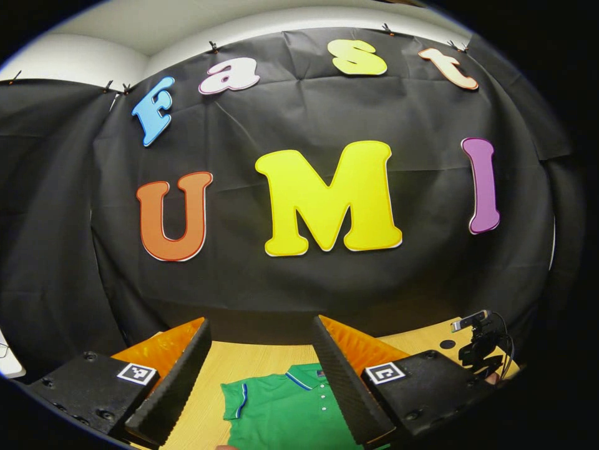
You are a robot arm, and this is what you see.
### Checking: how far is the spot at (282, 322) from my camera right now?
47.8 centimeters

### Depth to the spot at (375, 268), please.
45.5 centimeters

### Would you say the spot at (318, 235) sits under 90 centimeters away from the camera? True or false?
true

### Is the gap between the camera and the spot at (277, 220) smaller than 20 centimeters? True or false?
false

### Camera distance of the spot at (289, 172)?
45.7 centimeters

